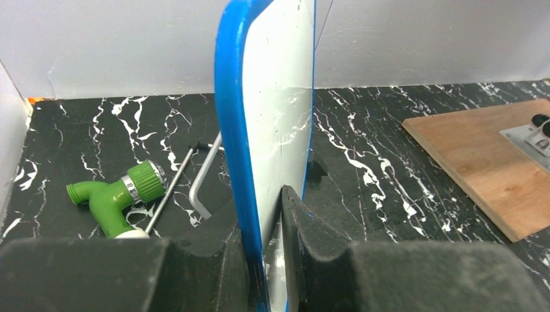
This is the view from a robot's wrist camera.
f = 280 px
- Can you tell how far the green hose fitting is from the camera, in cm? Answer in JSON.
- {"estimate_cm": 26.5}
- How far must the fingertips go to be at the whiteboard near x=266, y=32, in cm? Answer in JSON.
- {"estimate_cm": 8.7}
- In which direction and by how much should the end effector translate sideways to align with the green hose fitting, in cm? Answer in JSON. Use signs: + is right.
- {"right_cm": -12.2}
